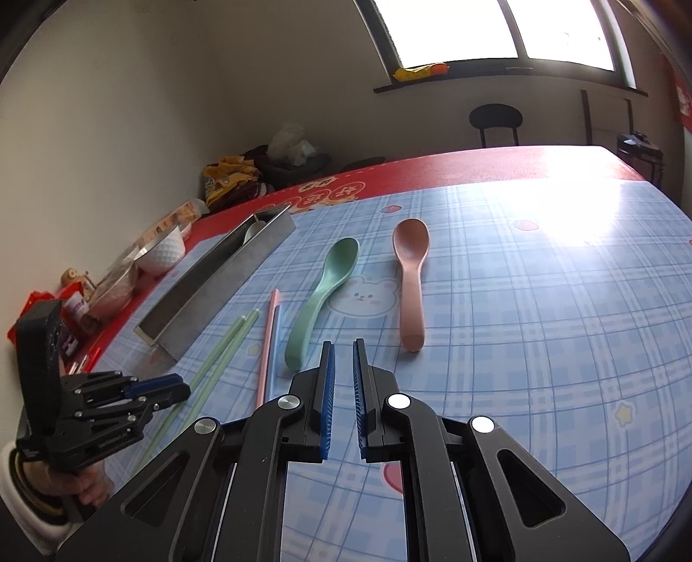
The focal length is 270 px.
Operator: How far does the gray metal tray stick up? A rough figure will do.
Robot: 40 millimetres
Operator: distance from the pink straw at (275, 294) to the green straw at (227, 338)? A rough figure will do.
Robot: 69 millimetres
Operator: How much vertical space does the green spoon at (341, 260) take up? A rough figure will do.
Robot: 19 millimetres
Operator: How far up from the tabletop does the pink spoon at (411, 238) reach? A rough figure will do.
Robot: 20 millimetres
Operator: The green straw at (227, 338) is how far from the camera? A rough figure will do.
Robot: 241 millimetres
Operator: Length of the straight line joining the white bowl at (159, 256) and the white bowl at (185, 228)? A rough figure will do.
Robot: 205 millimetres
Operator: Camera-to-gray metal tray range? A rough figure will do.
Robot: 247 millimetres
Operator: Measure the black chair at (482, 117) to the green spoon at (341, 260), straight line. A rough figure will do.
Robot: 1078 millimetres
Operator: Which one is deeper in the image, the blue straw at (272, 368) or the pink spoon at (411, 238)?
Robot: The pink spoon
